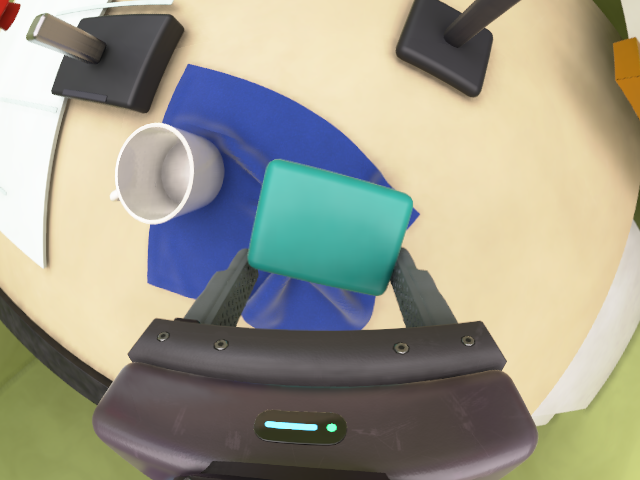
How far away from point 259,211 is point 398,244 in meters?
0.074

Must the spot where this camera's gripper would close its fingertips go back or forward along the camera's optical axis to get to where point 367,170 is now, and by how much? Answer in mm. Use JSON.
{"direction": "forward", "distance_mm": 148}

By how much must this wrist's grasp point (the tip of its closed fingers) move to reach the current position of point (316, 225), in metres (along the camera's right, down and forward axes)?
(-0.003, -0.021, -0.031)

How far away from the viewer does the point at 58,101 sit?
0.835 feet

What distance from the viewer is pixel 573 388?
0.604 metres

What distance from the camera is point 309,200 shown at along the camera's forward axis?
0.426ft

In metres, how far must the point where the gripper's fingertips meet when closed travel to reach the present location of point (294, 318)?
0.221

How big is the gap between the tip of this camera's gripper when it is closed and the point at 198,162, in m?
0.159

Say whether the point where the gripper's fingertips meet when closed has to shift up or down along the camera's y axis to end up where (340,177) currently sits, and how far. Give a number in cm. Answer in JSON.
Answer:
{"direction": "up", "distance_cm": 4.5}

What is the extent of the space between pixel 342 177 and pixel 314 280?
55 mm

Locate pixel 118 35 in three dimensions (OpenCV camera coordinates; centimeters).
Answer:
(-27.8, -28.2, 21.4)

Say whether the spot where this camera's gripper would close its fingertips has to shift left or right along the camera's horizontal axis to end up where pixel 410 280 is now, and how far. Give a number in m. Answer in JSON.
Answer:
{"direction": "right", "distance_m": 0.042}

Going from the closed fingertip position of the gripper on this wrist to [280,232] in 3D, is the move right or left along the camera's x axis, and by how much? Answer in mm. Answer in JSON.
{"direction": "left", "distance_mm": 21}

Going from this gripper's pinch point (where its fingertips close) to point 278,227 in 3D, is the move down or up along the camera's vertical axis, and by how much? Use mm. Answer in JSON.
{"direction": "up", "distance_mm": 20}

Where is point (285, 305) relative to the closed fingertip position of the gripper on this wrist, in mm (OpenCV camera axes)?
(-48, 75, 187)

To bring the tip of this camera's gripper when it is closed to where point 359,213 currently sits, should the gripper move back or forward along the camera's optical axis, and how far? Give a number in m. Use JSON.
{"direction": "back", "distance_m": 0.031}

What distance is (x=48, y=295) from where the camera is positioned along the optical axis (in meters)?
0.355

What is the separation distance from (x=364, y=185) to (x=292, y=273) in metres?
0.058

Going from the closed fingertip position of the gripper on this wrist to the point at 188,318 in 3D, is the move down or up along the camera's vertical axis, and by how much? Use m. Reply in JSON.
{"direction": "down", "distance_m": 0.019}

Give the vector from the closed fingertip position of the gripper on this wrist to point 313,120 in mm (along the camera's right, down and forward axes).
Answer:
(-9, -157, 135)
